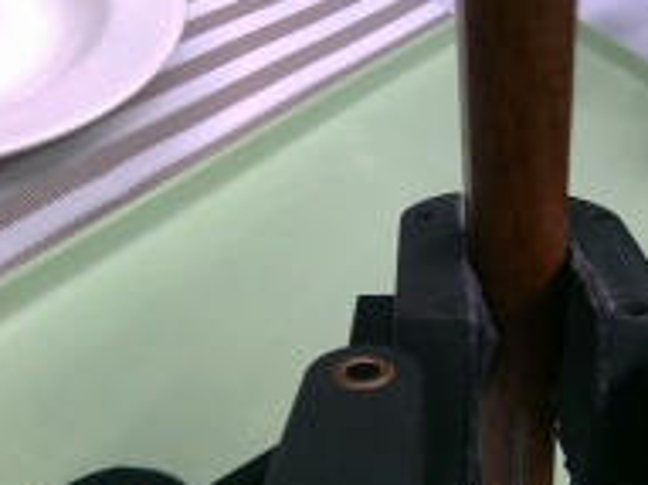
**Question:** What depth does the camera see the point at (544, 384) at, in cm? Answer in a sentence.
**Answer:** From the lens, the point at (544, 384) is about 9.2 cm away.

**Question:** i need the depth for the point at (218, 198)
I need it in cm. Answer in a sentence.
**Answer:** The range from the camera to the point at (218, 198) is 28.6 cm.

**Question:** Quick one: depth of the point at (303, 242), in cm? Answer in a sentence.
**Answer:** The distance from the camera to the point at (303, 242) is 28.0 cm.

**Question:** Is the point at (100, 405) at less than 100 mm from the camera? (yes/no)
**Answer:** No.

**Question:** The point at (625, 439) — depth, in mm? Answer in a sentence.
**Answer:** The point at (625, 439) has a depth from the camera of 77 mm.

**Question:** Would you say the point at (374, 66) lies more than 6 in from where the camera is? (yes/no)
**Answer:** Yes.

